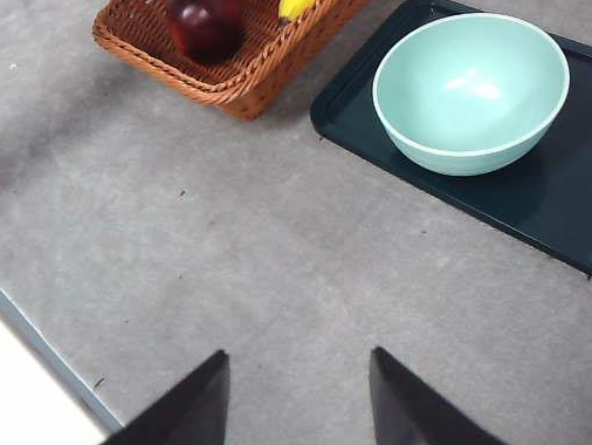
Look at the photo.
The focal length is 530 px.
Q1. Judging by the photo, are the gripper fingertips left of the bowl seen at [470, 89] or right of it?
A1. left

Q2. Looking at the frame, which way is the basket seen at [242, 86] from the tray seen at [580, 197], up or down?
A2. up

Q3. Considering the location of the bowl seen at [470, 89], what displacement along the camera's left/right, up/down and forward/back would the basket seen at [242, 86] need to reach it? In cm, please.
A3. right: 16.9, down: 0.1, forward: 0.5

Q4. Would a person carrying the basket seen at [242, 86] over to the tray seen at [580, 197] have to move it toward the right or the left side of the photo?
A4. right

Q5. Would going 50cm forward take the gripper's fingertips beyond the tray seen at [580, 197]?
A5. yes

